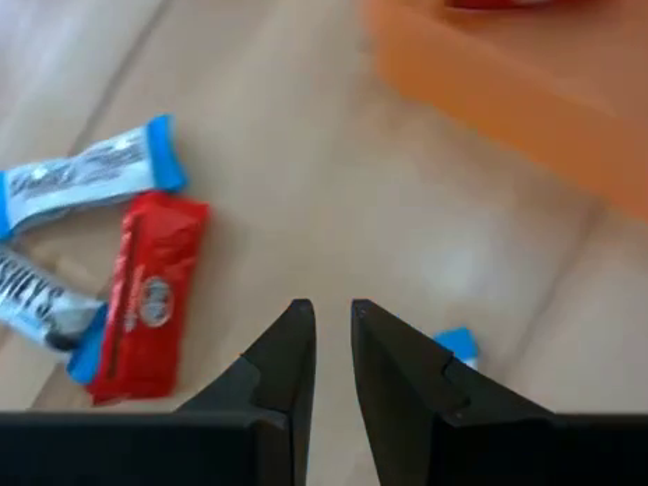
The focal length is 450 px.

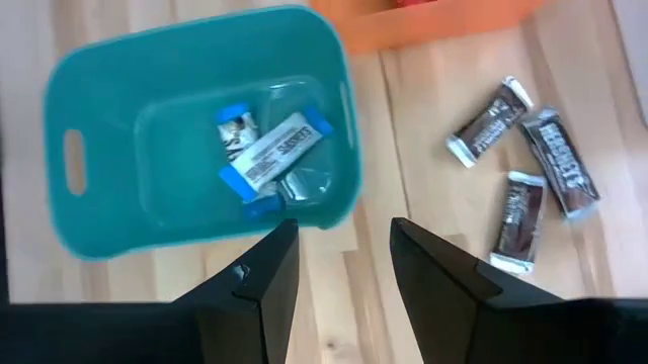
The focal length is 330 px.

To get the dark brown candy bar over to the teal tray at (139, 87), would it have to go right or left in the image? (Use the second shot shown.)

Left

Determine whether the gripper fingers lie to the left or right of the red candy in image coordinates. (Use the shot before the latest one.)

Right

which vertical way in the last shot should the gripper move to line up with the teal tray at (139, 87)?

Up

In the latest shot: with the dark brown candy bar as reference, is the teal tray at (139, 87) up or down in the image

Up

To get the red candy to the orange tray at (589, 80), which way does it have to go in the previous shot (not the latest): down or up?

Up

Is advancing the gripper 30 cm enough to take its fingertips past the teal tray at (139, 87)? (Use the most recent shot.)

Yes

